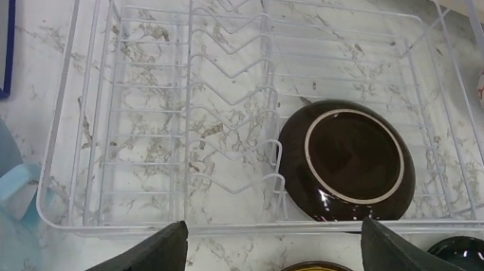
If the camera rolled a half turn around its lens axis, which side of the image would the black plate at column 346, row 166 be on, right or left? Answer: Left
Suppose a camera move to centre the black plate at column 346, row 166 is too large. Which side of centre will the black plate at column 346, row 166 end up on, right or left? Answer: Left
